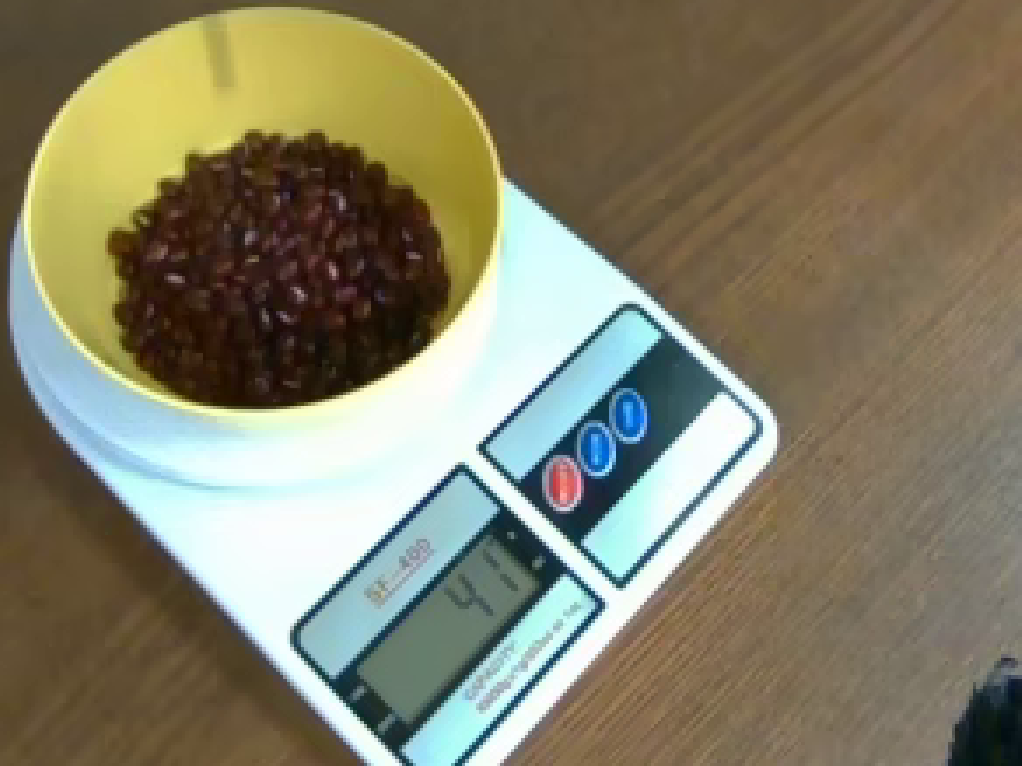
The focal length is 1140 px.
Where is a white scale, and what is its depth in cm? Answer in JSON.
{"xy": [428, 582], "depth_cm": 30.8}
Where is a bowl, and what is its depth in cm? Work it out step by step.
Pixel: (274, 68)
Edge pixels: (224, 16), (316, 476)
Size in pixels = sqrt((316 - 224)^2 + (476 - 16)^2) = 469 px
Real size: about 12.8 cm
Depth = focal length * real size / size in pixels = 1140 * 12.8 / 469 = 31.1 cm
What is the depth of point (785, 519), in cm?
33.9
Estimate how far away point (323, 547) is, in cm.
30.9
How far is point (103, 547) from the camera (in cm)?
33.0
